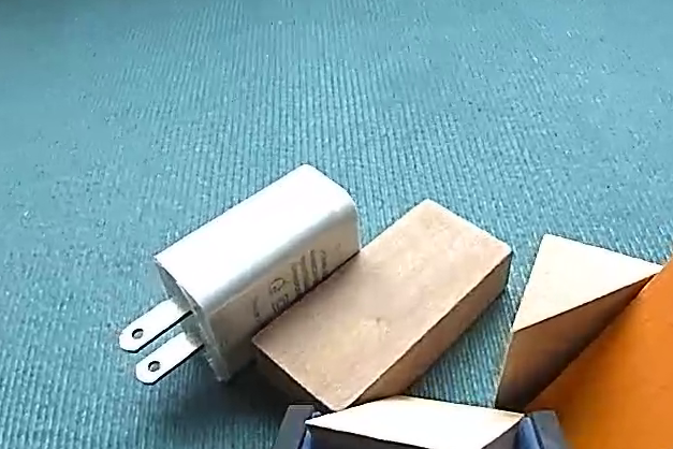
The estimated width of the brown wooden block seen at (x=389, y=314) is 3.0 centimetres.
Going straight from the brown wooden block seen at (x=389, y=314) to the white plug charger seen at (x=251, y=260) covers 3.2 centimetres.
